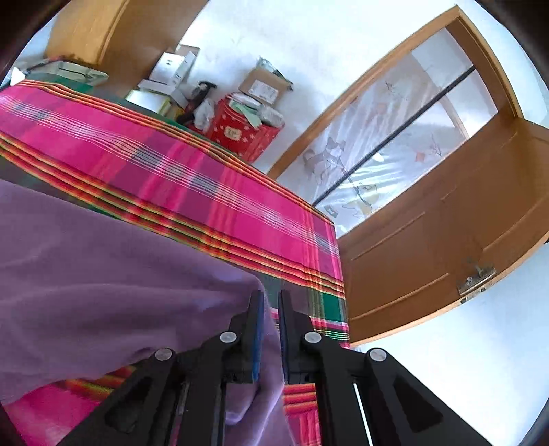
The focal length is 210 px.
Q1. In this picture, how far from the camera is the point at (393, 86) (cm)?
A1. 90 centimeters

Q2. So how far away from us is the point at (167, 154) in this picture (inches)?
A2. 8 inches

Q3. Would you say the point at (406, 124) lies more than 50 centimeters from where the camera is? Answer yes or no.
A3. yes

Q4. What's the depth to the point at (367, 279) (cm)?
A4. 112 centimeters

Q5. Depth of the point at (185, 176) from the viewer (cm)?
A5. 21 centimeters

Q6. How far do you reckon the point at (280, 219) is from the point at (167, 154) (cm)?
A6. 17 centimeters

